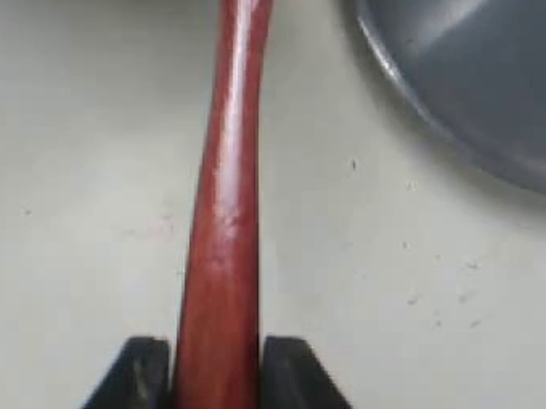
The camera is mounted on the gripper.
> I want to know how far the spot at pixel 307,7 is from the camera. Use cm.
24.4
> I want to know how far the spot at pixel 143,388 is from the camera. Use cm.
9.7
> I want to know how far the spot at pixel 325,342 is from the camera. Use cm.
27.2
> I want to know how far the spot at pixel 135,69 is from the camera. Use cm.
23.2
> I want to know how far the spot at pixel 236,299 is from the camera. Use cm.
10.9
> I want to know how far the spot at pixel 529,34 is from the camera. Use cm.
26.4
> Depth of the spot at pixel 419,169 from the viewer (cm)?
26.8
